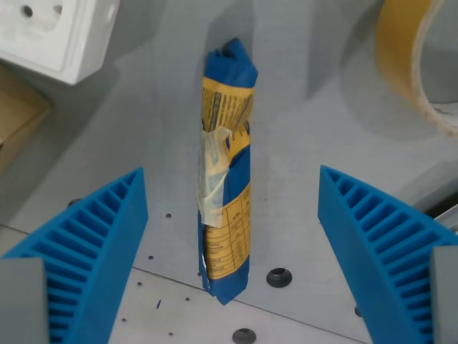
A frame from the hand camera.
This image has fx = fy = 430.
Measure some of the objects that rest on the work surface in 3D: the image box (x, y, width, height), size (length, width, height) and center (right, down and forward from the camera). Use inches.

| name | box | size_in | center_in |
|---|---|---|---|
| blue yellow folded wrapper | [198, 39, 60, 266] | [5.8, 1.2, 1.5] | [0.0, 0.2, 9.7] |

